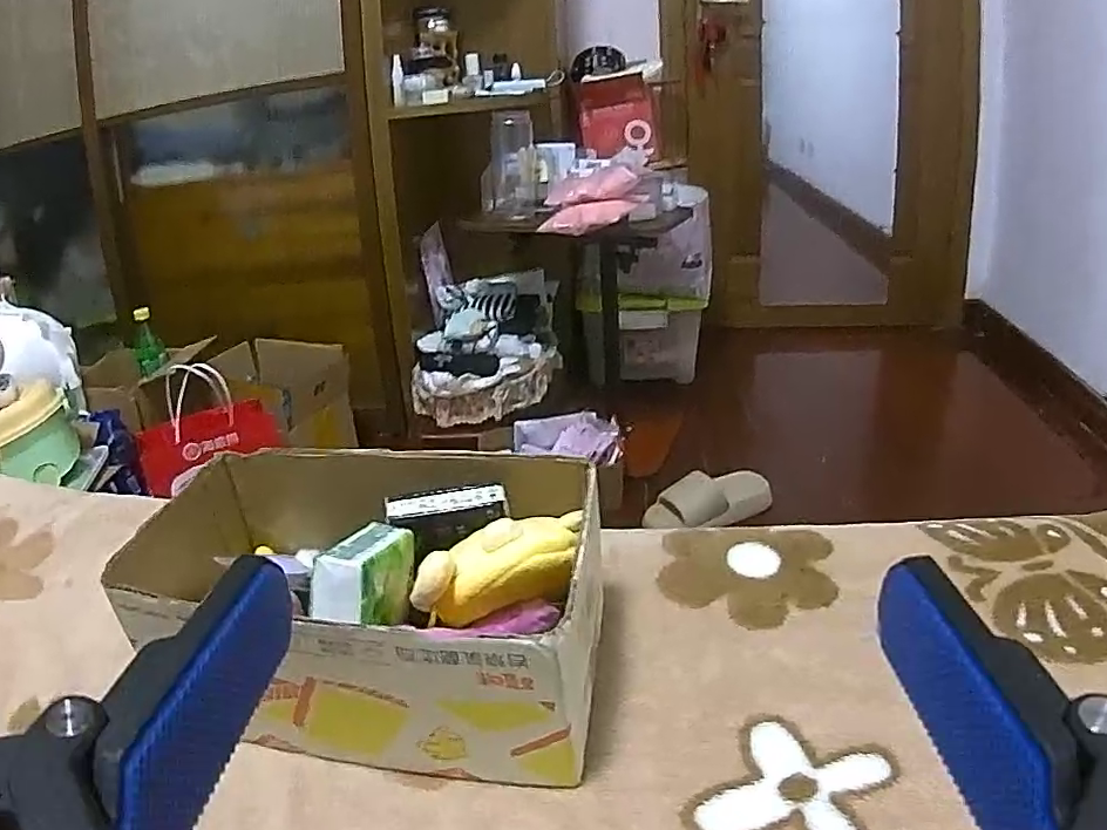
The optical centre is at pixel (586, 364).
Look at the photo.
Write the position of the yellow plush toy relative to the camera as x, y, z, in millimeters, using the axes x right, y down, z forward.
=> [-36, 95, 323]
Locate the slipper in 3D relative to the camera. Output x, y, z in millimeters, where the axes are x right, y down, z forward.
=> [192, 236, 1163]
